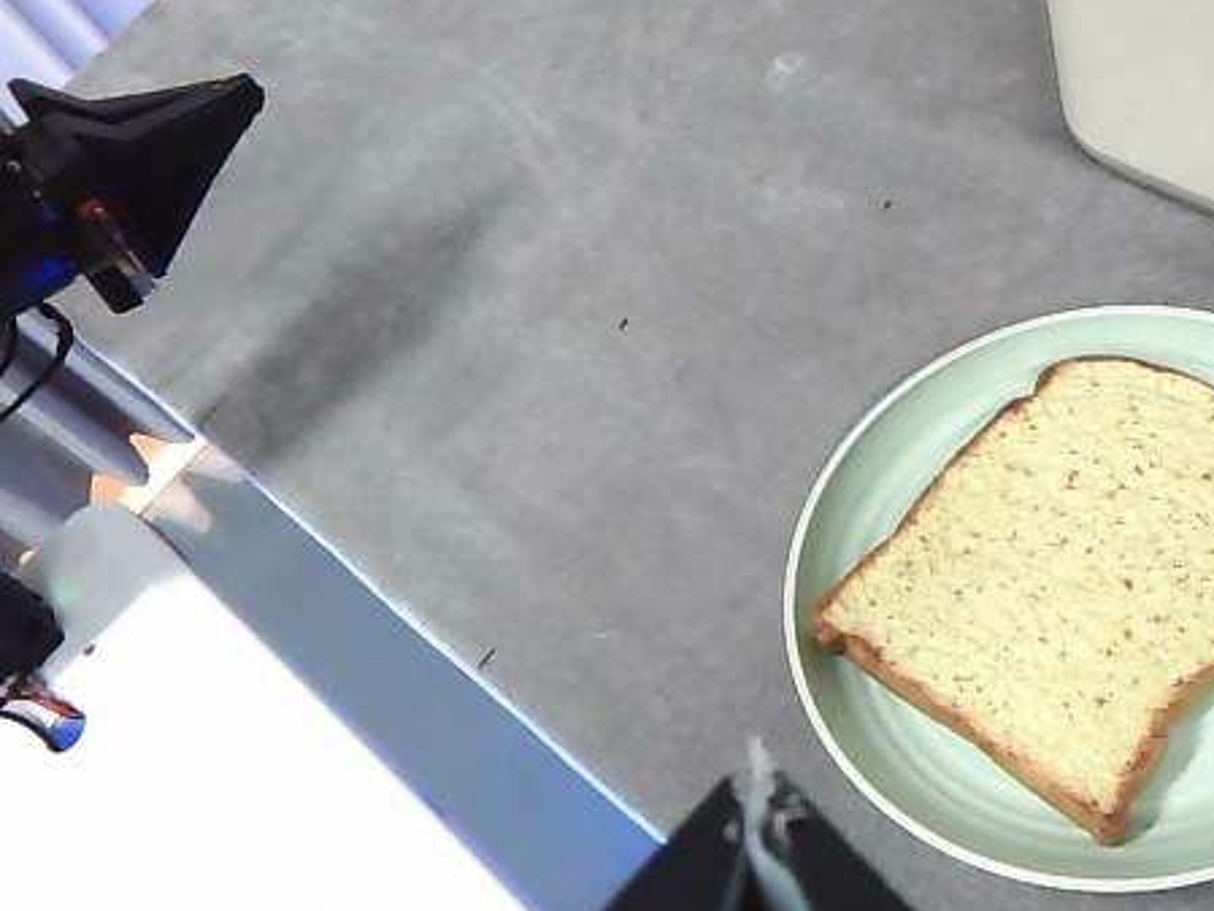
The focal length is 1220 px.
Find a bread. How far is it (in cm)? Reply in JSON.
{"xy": [1099, 555], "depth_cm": 38.0}
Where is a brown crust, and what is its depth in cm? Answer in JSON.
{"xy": [1104, 825], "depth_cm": 34.7}
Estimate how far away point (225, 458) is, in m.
0.56
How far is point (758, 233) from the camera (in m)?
0.52
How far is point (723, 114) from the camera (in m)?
0.56
